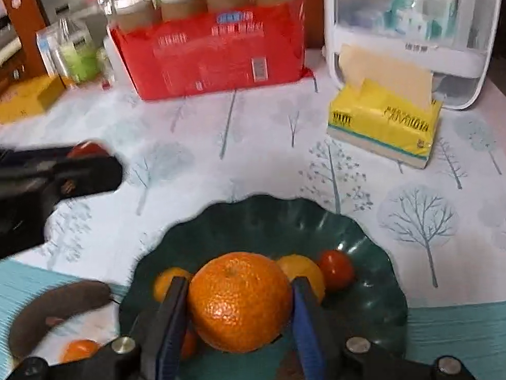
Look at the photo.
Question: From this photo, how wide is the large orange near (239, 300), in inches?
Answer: It's about 1.5 in across.

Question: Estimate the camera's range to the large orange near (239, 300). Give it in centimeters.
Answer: Estimated at 10.0 cm.

